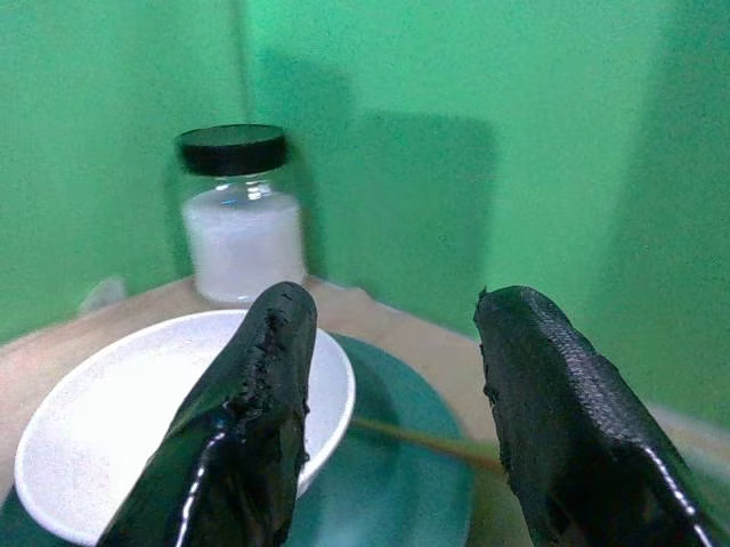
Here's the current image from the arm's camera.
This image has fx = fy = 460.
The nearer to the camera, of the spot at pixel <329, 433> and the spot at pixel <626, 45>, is the spot at pixel <329, 433>.
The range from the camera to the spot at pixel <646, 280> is 300 millimetres.
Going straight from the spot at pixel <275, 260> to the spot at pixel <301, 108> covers 149 millimetres.
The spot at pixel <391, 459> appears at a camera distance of 276 millimetres.
